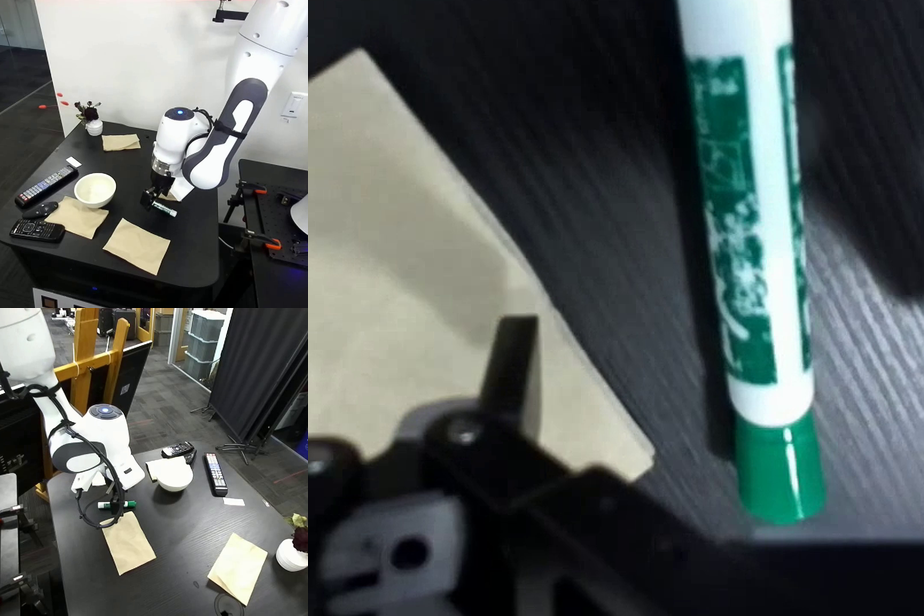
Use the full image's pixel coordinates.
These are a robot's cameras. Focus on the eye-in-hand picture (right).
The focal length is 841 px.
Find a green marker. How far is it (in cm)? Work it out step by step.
Position in the image: (750, 219)
Opposite edges: (707, 229), (802, 222)
Span in the image = sqrt((802 - 707)**2 + (229 - 222)**2) = 95 px
Real span ~ 1.7 cm
Distance = focal length * real span / span in the image = 841 * 1.7 / 95 = 15.0 cm
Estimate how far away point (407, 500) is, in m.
0.110
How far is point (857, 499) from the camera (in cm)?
19.6
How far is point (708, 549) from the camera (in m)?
0.086
